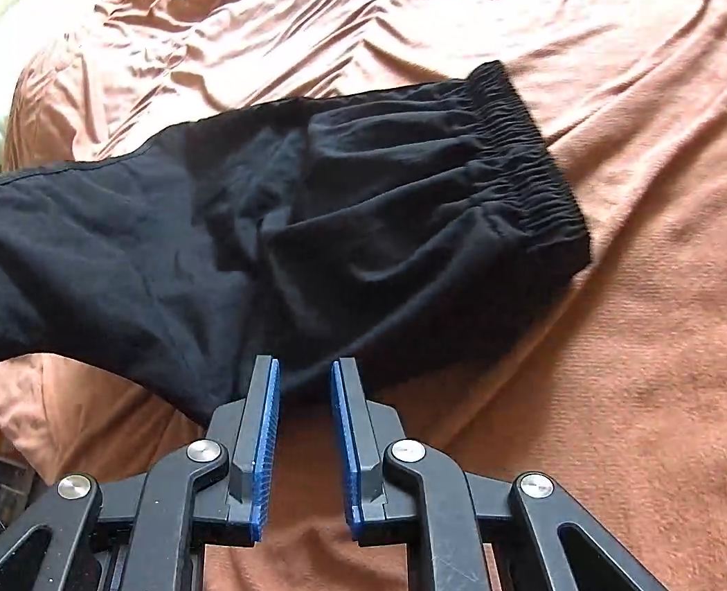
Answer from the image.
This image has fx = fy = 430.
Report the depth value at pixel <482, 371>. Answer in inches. Somewhere near 6.9 in.
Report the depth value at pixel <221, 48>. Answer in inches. Somewhere near 20.1 in.
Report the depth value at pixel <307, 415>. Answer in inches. Somewhere near 7.9 in.
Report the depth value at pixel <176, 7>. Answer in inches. Somewhere near 23.9 in.
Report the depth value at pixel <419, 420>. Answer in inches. Somewhere near 7.1 in.
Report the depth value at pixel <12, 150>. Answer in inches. Somewhere near 26.4 in.
